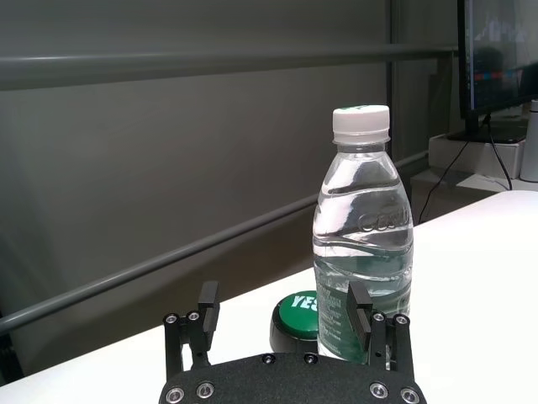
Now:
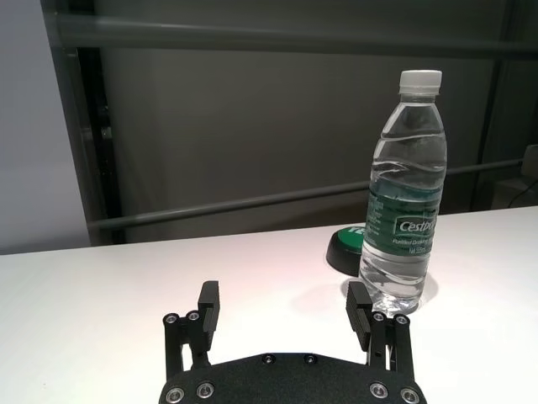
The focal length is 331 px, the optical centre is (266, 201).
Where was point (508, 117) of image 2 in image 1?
[406, 113]
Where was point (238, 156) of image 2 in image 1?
[144, 203]
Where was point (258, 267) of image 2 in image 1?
hidden
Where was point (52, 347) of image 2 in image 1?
out of view
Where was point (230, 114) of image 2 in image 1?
[124, 157]
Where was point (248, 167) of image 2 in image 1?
[158, 213]
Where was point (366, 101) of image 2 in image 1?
[276, 118]
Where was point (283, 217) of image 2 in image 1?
[211, 258]
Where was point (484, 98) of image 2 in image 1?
[383, 99]
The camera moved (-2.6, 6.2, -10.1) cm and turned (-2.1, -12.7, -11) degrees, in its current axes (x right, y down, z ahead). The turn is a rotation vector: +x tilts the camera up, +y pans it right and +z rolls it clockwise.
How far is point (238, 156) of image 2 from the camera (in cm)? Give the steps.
Match in image 1: (144, 203)
Lens distortion: small
Corrected for the turn = (144, 203) rotated by (2.1, 12.7, 11) degrees = (225, 176)
Parallax in y = 176 - 156 = 20 px
Pixels from centre = 176 - 201 = -25 px
Depth = (focal length * move down - pixels from centre * move ahead) / parallax = (331 * 6.2 - (-25) * (-10.1)) / 20 = (2052.2 - 252.5) / 20 = 1799.7 / 20 = 90.0 cm
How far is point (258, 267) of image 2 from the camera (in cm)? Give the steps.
Match in image 1: hidden, so can't triangulate
Estimated depth ~ 40.1 cm
